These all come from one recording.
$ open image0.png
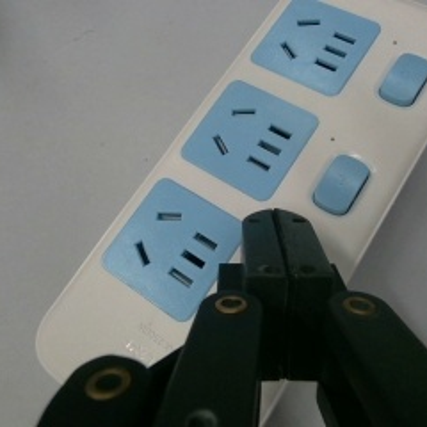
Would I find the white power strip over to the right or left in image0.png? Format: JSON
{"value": "right"}
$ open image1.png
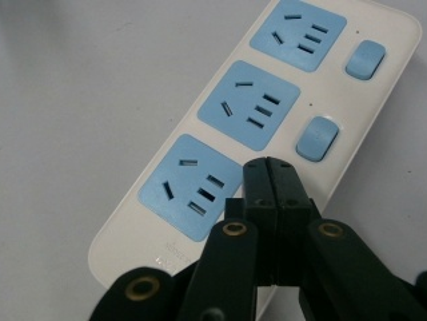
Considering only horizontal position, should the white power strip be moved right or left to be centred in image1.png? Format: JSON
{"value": "left"}
